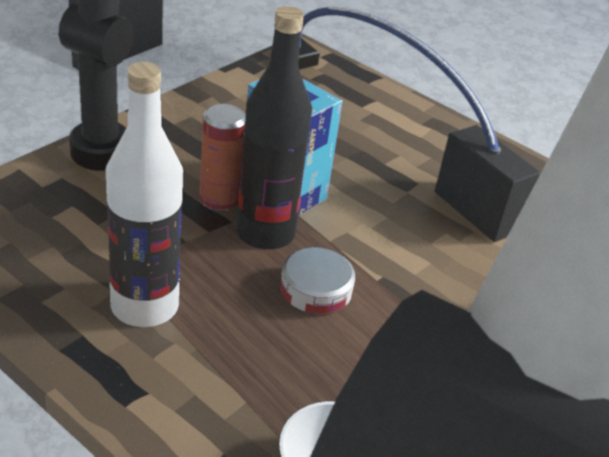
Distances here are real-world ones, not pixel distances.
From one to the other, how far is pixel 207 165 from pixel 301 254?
0.171 meters

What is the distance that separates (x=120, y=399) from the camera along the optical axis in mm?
919

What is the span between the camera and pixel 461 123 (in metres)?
1.405

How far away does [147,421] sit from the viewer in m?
0.902

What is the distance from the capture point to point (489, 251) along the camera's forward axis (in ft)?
3.835

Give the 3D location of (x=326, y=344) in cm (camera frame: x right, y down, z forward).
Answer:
(2.5, 12.9, 101.0)

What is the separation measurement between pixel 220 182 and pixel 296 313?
0.679 ft

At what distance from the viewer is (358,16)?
1.306m

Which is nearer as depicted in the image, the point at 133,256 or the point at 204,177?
the point at 133,256

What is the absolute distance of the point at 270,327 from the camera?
1.021 meters

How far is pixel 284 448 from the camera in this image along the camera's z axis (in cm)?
85.5

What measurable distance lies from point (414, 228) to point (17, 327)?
51.3cm

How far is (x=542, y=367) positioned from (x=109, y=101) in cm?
97.0

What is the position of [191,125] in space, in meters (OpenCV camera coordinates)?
(-0.164, -0.150, 1.319)

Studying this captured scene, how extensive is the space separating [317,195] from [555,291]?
35.98 inches

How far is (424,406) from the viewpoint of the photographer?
10.46 inches

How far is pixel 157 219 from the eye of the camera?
2.979 ft

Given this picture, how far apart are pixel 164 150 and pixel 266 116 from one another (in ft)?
0.534

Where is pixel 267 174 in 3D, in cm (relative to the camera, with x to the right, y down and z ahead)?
(-4.3, -6.2, 105.1)
